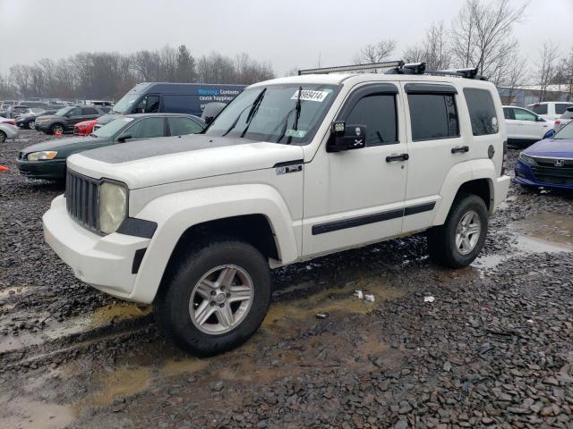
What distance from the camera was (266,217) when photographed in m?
3.37

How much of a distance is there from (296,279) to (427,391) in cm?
210

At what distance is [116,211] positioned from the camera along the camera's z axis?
299 centimetres

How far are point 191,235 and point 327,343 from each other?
1382 millimetres

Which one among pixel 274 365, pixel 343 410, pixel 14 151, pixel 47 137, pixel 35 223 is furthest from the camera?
pixel 47 137

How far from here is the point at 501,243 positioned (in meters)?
6.17

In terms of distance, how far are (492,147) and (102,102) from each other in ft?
128

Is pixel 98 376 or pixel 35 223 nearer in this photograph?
pixel 98 376

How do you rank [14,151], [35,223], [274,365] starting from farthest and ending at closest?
[14,151] > [35,223] > [274,365]

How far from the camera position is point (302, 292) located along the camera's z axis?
14.7ft

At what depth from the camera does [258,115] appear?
13.8 feet

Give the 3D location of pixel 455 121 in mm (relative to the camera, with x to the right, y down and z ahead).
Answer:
(1787, -981, 4711)

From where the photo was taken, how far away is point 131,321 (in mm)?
3859

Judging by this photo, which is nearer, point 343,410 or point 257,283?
point 343,410

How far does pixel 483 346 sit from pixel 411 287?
4.02 feet

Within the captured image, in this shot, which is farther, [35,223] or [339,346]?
[35,223]

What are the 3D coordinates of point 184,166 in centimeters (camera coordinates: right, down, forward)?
(-70, -33, 306)

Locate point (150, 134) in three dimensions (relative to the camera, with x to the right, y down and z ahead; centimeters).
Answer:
(-286, -169, 938)

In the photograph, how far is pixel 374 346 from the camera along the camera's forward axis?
11.5ft

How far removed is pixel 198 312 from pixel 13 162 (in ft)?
43.3

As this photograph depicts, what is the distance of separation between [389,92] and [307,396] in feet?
9.05

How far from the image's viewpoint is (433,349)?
345cm

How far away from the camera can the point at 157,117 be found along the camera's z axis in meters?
9.59
